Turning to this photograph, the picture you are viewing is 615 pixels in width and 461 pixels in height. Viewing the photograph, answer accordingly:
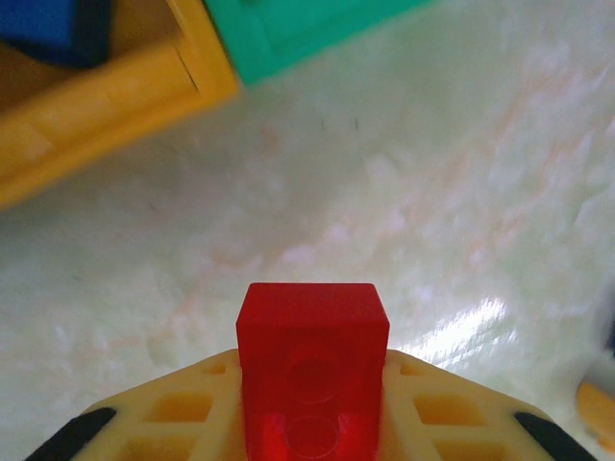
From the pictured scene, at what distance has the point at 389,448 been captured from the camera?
56 mm

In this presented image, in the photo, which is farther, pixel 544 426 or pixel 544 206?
pixel 544 206

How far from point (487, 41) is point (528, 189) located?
0.076 meters

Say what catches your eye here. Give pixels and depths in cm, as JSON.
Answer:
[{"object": "small red plastic lego brick", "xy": [312, 370], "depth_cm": 7.9}, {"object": "pale marbled table", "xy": [432, 192], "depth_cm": 18.8}]

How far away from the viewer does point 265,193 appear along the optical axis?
0.186m

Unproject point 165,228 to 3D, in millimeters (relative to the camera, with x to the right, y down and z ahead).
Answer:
(-70, -1, 185)

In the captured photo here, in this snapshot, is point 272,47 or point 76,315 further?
point 76,315

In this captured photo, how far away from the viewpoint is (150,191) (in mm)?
184

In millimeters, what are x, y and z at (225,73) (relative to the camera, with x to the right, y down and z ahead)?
(-32, -60, 145)

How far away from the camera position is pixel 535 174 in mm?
189

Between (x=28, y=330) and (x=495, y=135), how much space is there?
0.829ft

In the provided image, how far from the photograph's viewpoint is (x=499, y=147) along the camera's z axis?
188mm

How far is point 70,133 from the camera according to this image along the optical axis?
14.3 cm

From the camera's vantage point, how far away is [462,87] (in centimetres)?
18.5

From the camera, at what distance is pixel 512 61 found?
18.5 cm

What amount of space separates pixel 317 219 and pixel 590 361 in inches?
6.38

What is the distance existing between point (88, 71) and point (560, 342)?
27.0cm
